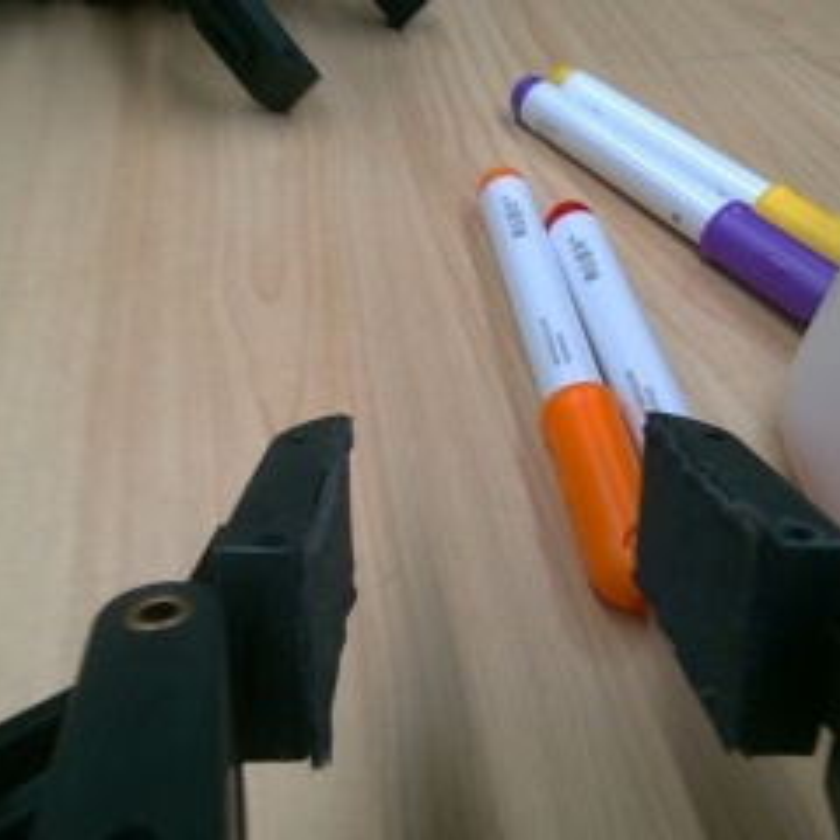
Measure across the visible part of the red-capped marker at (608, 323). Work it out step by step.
Physical size ≈ 1.4 cm
Endpoints: (589, 333), (643, 308)
Size in pixels = sqrt((643 - 589)^2 + (333 - 308)^2) = 60 px
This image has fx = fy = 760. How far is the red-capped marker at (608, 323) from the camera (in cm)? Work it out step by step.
Distance from the camera = focal length * physical size / size in pixels = 760 * 1.4 / 60 = 17.7 cm
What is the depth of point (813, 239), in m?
0.205
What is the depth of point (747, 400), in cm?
18.3
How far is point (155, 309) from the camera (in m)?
0.193
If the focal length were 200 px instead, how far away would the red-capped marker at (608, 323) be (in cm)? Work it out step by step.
Distance from the camera = focal length * physical size / size in pixels = 200 * 1.4 / 60 = 4.7 cm
